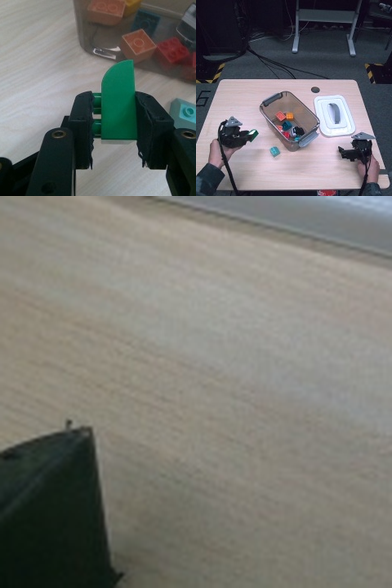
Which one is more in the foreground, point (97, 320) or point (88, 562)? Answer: That would be point (88, 562).
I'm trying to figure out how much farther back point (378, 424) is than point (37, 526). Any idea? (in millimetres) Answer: Looks like 30mm.
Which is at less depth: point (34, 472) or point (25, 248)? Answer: It's point (34, 472).
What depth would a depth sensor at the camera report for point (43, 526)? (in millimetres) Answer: Estimated at 74mm.
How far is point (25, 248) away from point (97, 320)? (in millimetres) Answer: Roughly 24mm.
